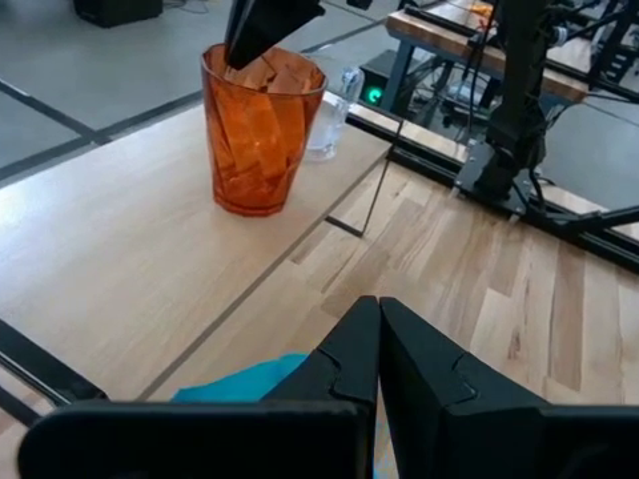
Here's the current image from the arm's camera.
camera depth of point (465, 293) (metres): 0.548
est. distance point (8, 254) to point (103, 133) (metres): 2.093
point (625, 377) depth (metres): 0.495
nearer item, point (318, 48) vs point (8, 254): point (8, 254)
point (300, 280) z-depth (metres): 0.512
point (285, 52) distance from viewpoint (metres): 0.332
